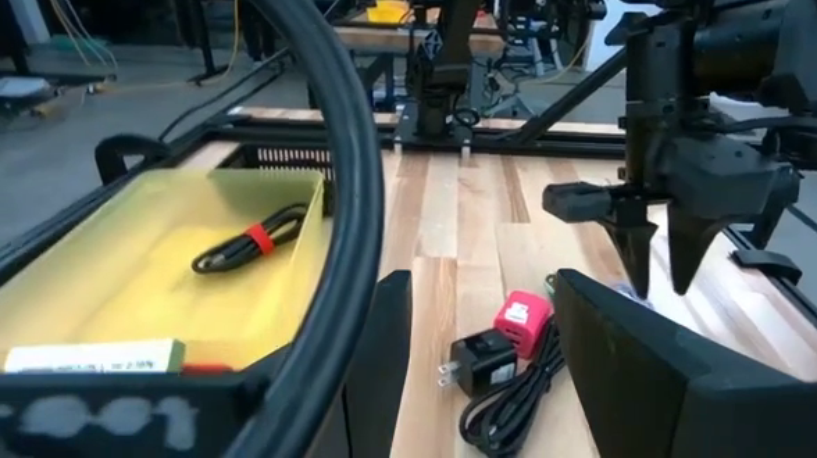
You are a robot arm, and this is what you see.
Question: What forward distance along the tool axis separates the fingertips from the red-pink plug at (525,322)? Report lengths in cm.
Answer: 19.7 centimetres.

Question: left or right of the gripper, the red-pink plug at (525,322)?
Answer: Right.

